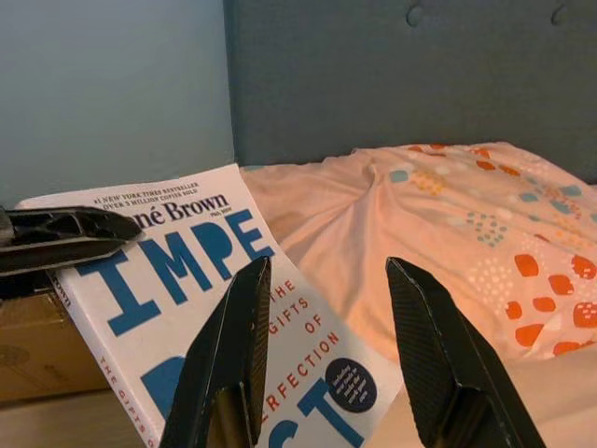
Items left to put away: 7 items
So how far away from us is the cover seen at (x=177, y=280) in this picture?

20.5 cm

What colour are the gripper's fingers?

The gripper's fingers are black.

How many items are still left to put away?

7 items

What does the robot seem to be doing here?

Handling a book

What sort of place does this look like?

It looks like a bed or couch area, with patterned fabric in front of a grey padded panel.

